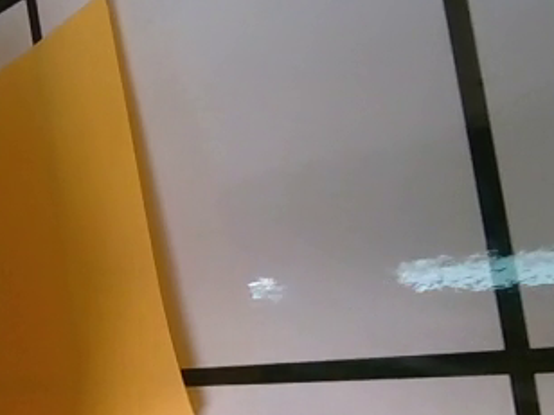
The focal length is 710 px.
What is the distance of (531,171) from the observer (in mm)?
116

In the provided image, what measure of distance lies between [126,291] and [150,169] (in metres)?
0.03

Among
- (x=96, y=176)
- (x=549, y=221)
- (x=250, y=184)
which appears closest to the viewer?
(x=549, y=221)

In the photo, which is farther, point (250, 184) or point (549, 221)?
point (250, 184)

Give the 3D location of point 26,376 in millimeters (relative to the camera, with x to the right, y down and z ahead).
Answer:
(-67, 45, 182)

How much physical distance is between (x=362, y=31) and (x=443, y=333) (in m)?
0.05

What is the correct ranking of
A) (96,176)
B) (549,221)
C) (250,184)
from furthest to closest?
(96,176), (250,184), (549,221)

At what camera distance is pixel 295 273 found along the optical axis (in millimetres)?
138

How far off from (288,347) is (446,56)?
6.0 cm

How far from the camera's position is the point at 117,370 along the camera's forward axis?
0.536 feet

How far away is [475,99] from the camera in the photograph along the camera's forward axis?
12.0 centimetres

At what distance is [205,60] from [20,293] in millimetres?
83

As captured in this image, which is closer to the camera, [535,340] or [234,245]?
[535,340]

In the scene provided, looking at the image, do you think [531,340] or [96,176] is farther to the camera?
[96,176]

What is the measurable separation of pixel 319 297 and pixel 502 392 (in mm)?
36

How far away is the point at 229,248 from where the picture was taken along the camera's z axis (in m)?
0.15

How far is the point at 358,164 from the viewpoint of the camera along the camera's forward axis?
0.429 ft

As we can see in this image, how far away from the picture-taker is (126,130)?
6.28 inches

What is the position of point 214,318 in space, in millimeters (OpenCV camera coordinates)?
(-13, 23, 148)

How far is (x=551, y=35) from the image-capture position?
0.374 feet

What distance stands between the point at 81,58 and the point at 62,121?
1.6cm

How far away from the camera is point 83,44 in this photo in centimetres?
16.6

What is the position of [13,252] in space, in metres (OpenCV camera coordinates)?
(-0.070, 0.012, 0.183)
